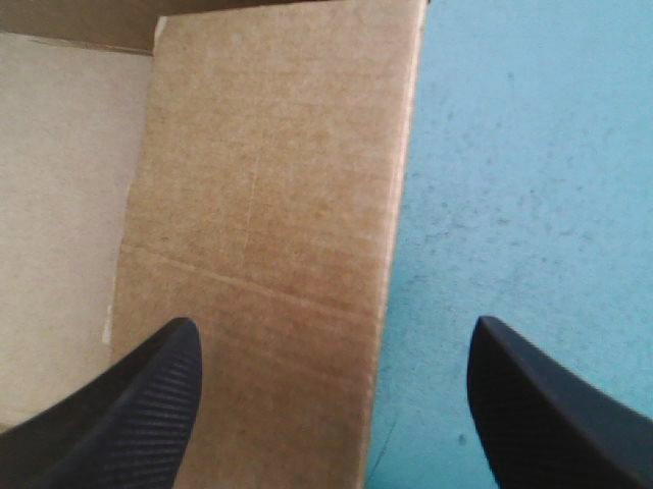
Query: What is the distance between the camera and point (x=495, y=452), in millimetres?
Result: Depth: 106 millimetres.
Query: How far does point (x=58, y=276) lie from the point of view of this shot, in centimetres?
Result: Close to 23.5 centimetres.
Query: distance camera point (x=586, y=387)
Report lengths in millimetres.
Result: About 87 millimetres.
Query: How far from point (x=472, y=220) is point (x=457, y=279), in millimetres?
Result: roughly 29 millimetres
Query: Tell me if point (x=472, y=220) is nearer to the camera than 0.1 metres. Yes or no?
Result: No.
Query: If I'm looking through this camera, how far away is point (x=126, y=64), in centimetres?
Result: The depth is 24.1 centimetres.
